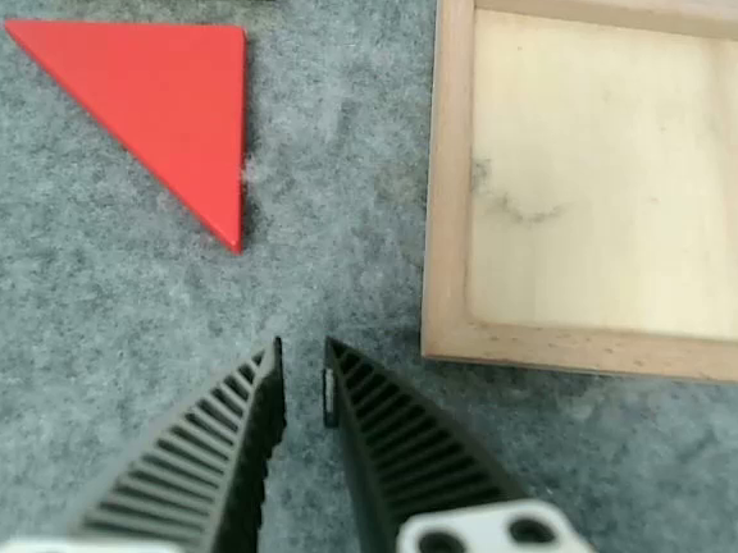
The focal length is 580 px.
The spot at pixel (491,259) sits 6.4 inches from the camera.
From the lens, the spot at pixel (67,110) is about 6.7 inches away.
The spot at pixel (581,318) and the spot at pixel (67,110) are 6.3 inches apart.
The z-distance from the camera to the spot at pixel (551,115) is 6.9 inches.
